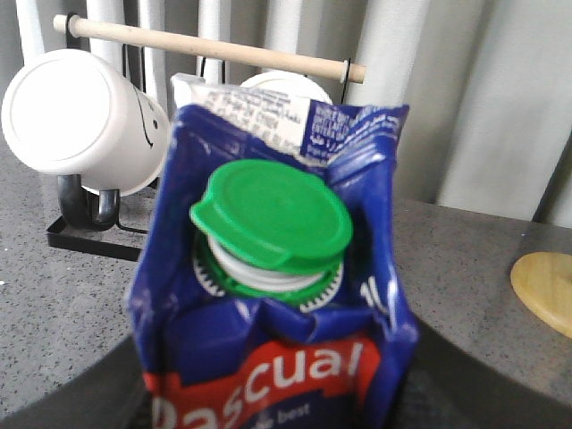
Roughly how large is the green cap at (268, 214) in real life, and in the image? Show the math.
Actual span: about 2.7 cm
Opposite edges: (206, 191), (347, 244)
Apparent span = sqrt((347 - 206)^2 + (244 - 191)^2) = 151 px
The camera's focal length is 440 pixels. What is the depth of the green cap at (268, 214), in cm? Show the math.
Depth = focal length * actual span / apparent span = 440 * 2.7 / 151 = 7.9 cm
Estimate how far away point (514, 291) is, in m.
0.41
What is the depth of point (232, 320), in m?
0.07
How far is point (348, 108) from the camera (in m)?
0.10
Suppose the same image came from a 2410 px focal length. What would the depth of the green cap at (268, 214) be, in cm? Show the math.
Depth = focal length * actual span / apparent span = 2410 * 2.7 / 151 = 43.1 cm
